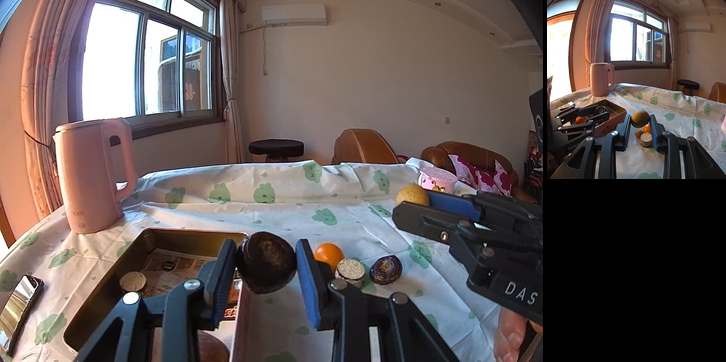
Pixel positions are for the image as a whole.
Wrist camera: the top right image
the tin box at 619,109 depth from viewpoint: 0.325 m
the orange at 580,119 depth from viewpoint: 0.235 m
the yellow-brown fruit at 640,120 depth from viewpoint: 0.102 m
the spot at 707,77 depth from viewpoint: 1.639 m
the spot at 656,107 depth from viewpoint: 0.388 m
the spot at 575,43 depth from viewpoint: 0.801 m
